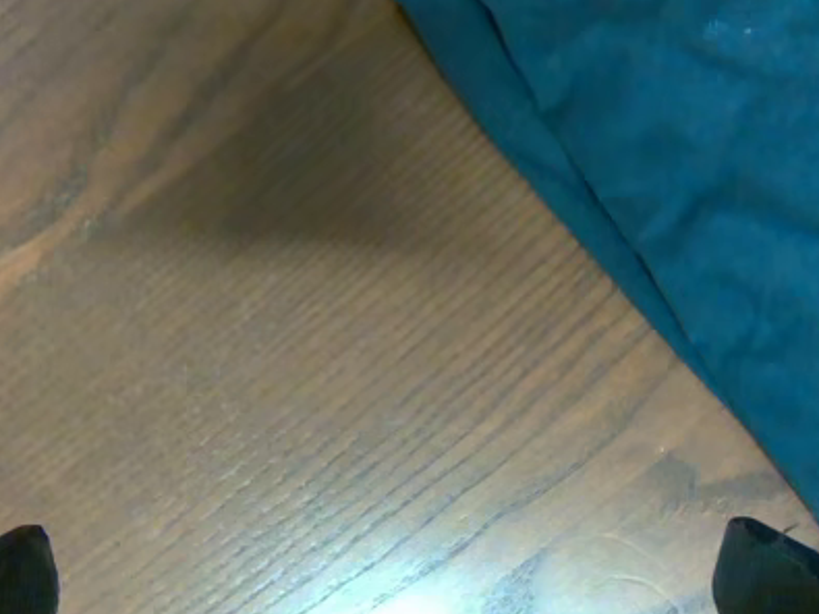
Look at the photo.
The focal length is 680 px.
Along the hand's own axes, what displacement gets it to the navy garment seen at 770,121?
13.3 centimeters to the right, 4.3 centimeters up, 16.8 centimeters forward
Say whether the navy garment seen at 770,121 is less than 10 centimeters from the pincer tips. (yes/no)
no
